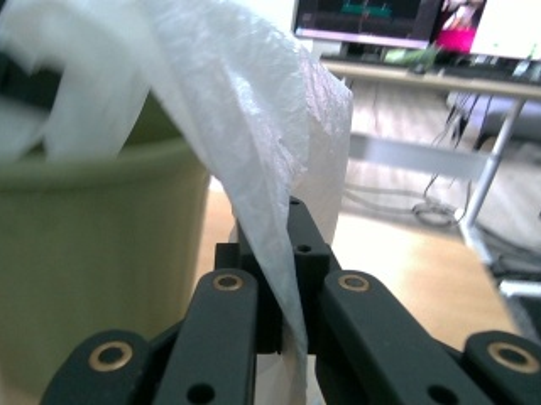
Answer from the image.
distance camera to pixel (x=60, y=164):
0.158 metres.
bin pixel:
(x=65, y=277)
